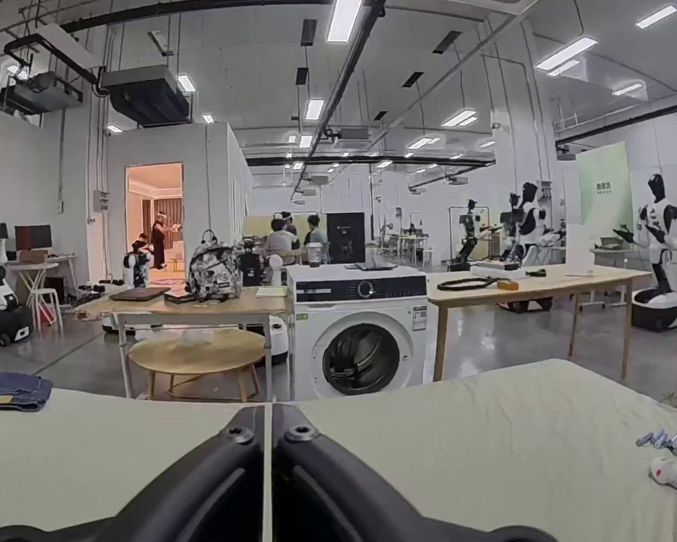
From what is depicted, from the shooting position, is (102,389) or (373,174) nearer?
(102,389)

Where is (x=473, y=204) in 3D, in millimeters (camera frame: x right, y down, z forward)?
(2637, -1222, 6613)

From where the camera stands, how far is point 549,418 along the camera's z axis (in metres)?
0.798

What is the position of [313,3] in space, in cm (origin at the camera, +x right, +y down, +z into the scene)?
(-12.9, -301.7, 333.9)

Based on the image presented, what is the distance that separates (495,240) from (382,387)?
6030 millimetres

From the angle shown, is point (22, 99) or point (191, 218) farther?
point (191, 218)

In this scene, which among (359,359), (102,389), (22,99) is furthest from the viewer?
(22,99)

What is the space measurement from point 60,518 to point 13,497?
11.6cm

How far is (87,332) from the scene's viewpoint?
3.189 metres

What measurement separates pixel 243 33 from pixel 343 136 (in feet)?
10.720

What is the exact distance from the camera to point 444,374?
2.638m

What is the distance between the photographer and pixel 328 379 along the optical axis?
5.027ft

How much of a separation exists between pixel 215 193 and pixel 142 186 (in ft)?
5.047

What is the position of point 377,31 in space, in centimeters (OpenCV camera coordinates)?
(106.2, -500.8, 654.0)

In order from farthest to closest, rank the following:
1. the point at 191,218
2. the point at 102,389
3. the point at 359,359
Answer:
the point at 191,218, the point at 102,389, the point at 359,359

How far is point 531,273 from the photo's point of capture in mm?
2092

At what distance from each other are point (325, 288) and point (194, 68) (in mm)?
8279

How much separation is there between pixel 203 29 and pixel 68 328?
6.136 metres

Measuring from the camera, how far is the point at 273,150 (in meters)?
8.365

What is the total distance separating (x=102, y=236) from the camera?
5343 millimetres

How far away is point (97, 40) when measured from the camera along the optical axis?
421.0cm

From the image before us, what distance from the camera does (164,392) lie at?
6.808 feet

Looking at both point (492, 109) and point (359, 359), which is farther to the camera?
point (492, 109)
